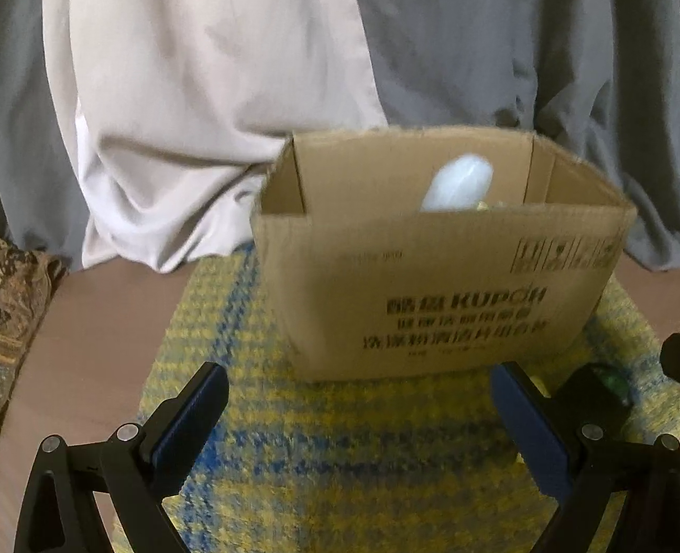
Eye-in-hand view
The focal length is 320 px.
[request] is the spot at (322, 163) closer than 180 millimeters to the camera
[reply] no
[request] depth of the spot at (288, 385)
Answer in millimeters. Digits only.
[reply] 251
[request] What's the z-distance of the spot at (303, 524) from the camera? Answer in millimeters. Digits only.
[reply] 163
[request] What depth does the camera see the spot at (357, 412) at? Answer in millimeters. Digits only.
[reply] 227
[request] I'd like the distance from the camera to the spot at (490, 497). Answer in millimeters. Digits only.
[reply] 159
[request] Find the difference in distance from the camera, the spot at (317, 472) versus the spot at (572, 229). Answer in millimeters. Digits only.
[reply] 51
